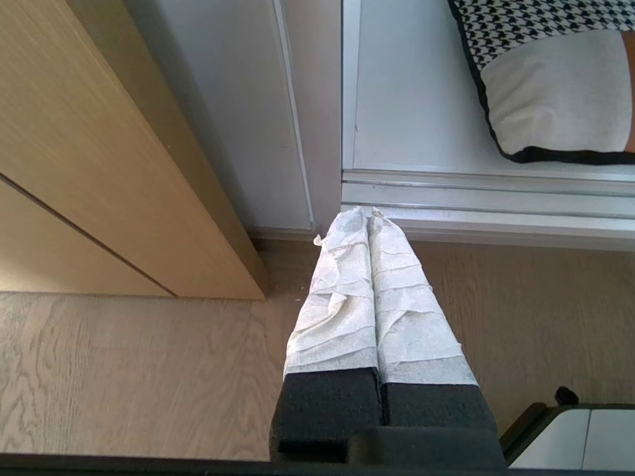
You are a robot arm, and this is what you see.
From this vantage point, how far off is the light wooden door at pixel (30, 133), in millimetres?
About 304 mm.

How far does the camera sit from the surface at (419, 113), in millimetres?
About 787 mm.

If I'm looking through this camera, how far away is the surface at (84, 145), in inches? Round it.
About 12 in.

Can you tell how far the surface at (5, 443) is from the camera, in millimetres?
About 680 mm.

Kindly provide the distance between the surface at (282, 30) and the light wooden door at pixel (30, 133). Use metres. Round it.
About 0.21 m.

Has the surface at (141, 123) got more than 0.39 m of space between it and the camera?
No.

